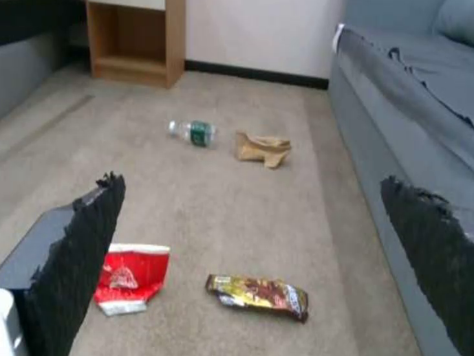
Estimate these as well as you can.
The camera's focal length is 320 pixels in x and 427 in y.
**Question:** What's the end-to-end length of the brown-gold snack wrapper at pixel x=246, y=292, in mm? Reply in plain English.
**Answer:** I'd guess 200 mm.

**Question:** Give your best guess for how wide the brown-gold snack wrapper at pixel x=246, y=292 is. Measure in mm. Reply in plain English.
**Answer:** My estimate is 54 mm.

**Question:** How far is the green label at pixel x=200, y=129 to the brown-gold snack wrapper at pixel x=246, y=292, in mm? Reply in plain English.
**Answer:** My estimate is 579 mm.

